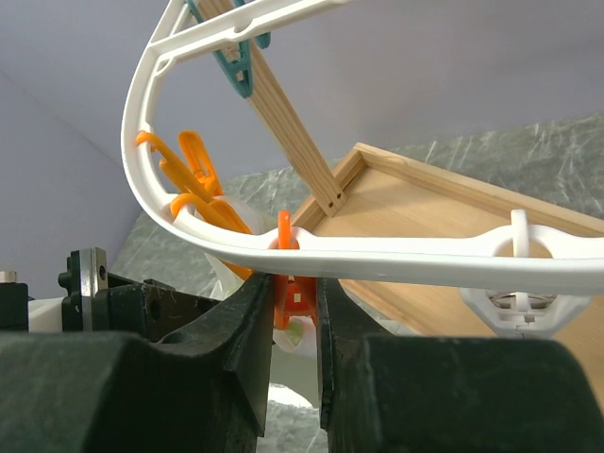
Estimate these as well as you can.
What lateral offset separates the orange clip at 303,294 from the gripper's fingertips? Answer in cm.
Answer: 0.4 right
